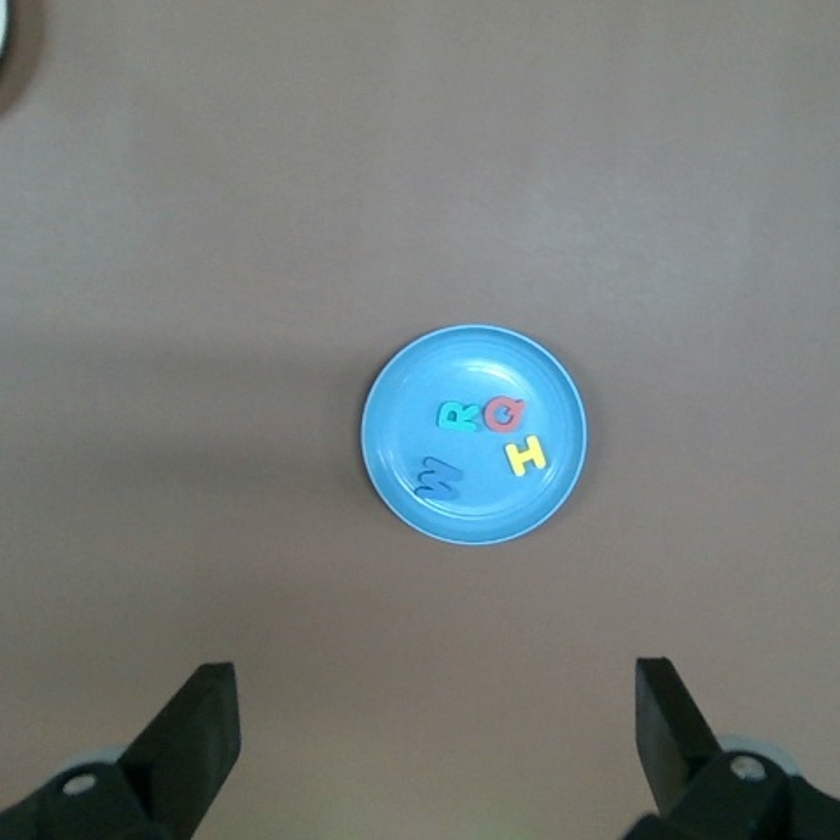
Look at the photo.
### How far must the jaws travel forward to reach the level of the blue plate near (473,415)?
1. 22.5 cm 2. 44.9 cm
2

